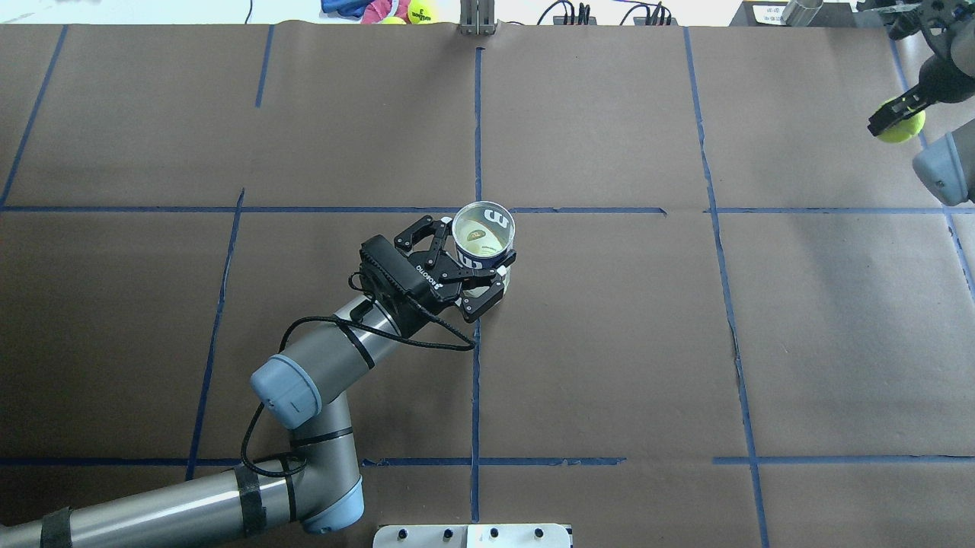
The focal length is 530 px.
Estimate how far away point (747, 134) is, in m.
0.952
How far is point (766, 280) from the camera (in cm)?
85.7
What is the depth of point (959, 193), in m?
0.594
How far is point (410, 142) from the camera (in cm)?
94.3
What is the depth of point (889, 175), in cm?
92.9
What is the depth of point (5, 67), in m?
0.982
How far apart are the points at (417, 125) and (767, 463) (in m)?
0.774
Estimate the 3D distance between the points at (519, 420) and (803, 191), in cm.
62.4
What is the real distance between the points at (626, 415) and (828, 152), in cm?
60.1
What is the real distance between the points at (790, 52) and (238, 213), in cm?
105.8
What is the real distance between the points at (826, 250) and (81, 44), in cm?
140.0
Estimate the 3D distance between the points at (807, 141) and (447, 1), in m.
0.802
